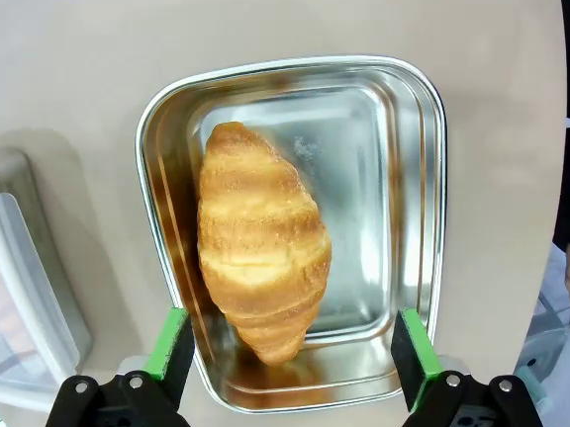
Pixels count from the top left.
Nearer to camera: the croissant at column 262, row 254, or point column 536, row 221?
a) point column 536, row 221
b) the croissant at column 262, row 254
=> b
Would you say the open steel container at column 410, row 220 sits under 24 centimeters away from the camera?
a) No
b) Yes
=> b
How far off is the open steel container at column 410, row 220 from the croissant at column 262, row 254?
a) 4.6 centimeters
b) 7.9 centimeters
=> b
